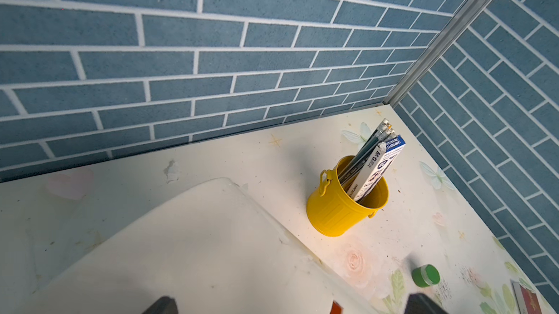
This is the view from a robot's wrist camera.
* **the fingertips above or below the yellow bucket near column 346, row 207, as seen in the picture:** below
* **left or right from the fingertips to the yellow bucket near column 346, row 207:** right
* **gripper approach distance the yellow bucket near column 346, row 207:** 24.1cm
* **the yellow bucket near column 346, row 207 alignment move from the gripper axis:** 8.5cm right, then 14.0cm down
